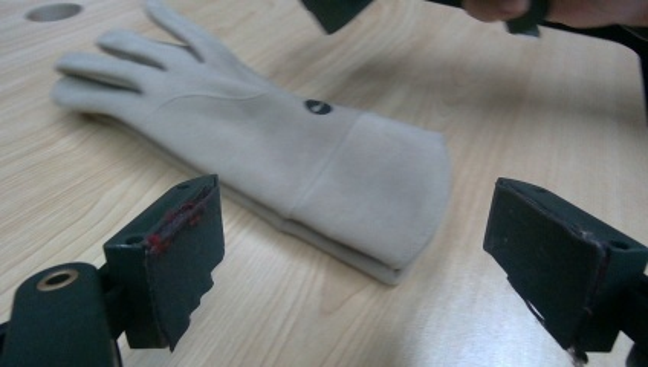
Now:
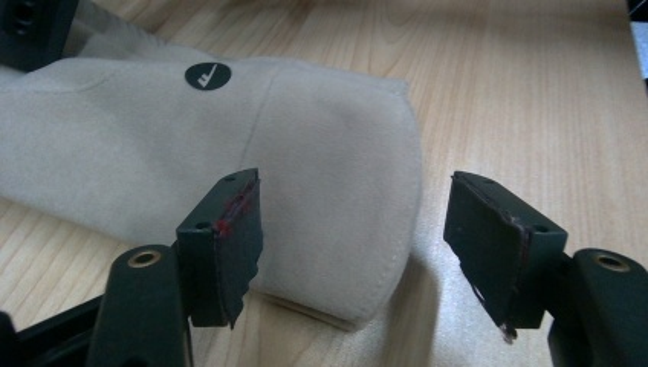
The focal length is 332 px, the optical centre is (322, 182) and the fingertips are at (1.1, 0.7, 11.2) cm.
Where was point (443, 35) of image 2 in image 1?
[484, 116]
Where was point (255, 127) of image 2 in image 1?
[343, 140]
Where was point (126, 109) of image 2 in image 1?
[263, 117]
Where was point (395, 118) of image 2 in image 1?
[434, 150]
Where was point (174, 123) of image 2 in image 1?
[293, 130]
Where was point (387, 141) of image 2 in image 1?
[427, 161]
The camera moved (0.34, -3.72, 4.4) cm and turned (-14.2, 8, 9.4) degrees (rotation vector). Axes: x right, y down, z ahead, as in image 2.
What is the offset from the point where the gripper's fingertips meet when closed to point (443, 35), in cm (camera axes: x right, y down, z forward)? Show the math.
In image 1: (484, 116)
Lens distortion: small
Without the rotation = (484, 116) rotated by (14.2, -8, -9.4) degrees = (422, 7)
Parallax in y = 7 - 35 = -28 px
Pixels from centre = 7 - 182 = -175 px
Depth = (focal length * move down - pixels from centre * move ahead) / parallax = (332 * (-3.72) - (-175) * 4.4) / (-28) = (-1235.04 - (-770)) / (-28) = -465.04 / (-28) = 16.6 cm
Right of the camera = (x - centre x) * depth / focal length = (443 - 322) * 16.6 / 332 = 6.1 cm
Down from the camera = (y - centre y) * depth / focal length = (35 - 182) * 16.6 / 332 = -7.4 cm
Offset = (right, down, depth) - fingertips = (6.1, -7.4, 16.6) - (1.1, 0.7, 11.2) = (5.0, -8.1, 5.4) cm
Between the fingers? no
